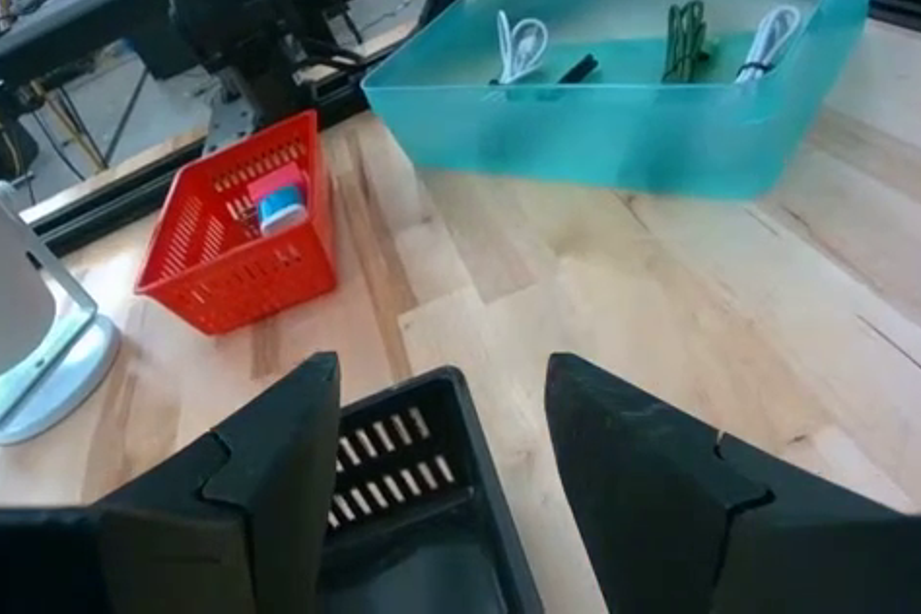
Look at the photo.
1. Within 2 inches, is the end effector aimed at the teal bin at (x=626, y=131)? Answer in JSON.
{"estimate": false}
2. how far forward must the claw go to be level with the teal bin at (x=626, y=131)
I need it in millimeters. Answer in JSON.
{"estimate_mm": 215}
